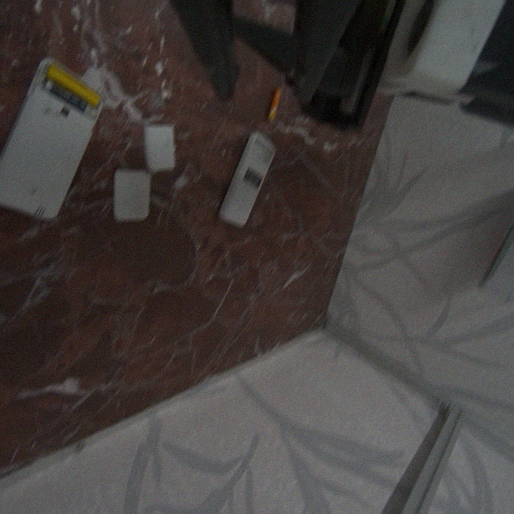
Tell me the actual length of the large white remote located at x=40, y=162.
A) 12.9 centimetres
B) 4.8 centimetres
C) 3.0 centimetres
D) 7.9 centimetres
A)
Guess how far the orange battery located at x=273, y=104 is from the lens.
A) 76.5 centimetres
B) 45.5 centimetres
B)
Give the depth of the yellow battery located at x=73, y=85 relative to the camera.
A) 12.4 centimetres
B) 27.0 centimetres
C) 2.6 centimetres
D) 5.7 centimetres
B)
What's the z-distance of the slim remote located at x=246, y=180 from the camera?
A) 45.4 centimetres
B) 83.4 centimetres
A)
